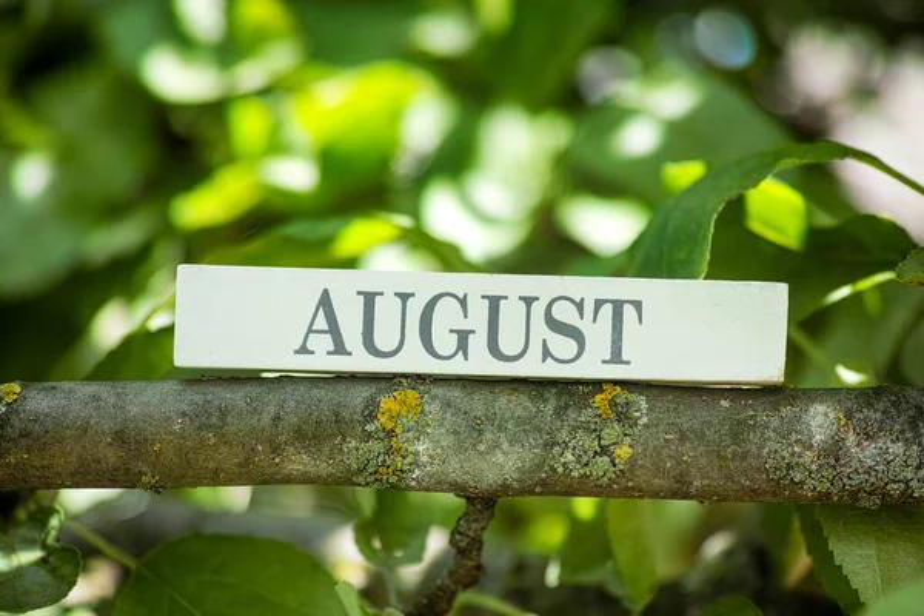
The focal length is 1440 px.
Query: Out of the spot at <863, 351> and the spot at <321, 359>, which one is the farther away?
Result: the spot at <863, 351>
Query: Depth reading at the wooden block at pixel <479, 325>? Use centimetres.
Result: approximately 31.0 centimeters
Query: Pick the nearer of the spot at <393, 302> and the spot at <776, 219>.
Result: the spot at <393, 302>
